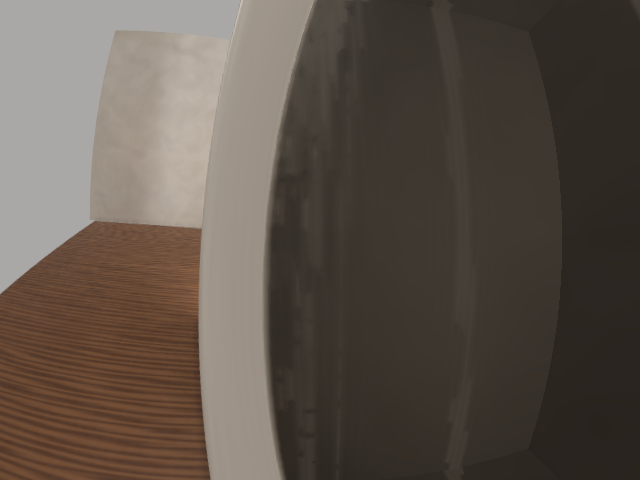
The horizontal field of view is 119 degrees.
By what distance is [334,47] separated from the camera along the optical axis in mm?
273

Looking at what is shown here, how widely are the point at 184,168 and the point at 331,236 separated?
4612 millimetres

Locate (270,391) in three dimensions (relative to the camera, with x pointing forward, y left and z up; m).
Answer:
(0.418, 0.074, -0.226)

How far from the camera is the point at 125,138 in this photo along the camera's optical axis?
3.783 m

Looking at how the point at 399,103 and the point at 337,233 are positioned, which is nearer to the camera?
the point at 399,103

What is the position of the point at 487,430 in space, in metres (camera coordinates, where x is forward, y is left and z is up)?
(0.096, -0.068, -0.078)

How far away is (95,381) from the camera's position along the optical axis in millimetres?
1186

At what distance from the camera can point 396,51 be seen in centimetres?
17.3

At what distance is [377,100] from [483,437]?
205 millimetres

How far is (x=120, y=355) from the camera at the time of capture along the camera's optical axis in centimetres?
145.0

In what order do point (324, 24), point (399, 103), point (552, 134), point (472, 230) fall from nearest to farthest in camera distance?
point (552, 134), point (472, 230), point (399, 103), point (324, 24)

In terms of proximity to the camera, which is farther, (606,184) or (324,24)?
(324,24)

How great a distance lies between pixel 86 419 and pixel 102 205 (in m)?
3.975

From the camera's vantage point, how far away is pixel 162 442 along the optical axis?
39.23 inches

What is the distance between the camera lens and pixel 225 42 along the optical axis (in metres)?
3.888

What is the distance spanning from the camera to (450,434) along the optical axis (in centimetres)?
11.4

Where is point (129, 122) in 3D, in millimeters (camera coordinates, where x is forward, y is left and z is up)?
(3739, 2824, 1742)

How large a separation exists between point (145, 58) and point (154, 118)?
38.73 inches

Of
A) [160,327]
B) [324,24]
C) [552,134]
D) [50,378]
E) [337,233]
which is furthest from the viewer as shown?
[160,327]

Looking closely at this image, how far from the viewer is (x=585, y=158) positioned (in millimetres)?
71

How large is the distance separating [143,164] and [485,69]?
15.929ft

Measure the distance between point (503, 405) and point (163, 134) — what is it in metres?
4.852

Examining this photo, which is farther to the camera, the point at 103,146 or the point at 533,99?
the point at 103,146
